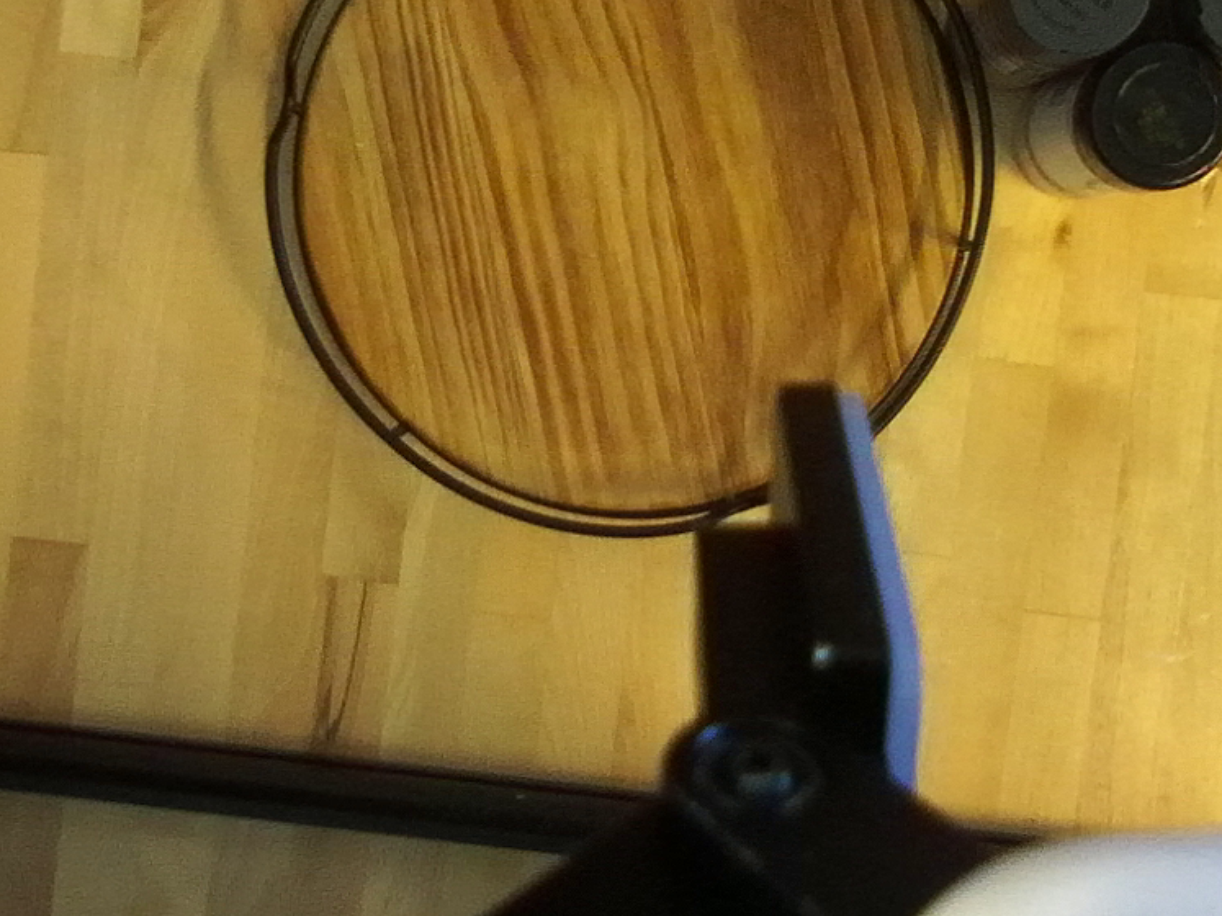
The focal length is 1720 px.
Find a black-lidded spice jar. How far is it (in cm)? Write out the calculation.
Location: (1134, 116)
Opposite edges: (1120, 53), (1128, 188)
Size in pixels = √((1128 - 1120)² + (188 - 53)²) = 135 px
Real size ≈ 3.9 cm
Distance from the camera = focal length · real size / size in pixels = 1720 · 3.9 / 135 = 49.7 cm
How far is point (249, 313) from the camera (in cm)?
61.6
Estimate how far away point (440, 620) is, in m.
0.621
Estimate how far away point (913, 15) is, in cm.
58.2
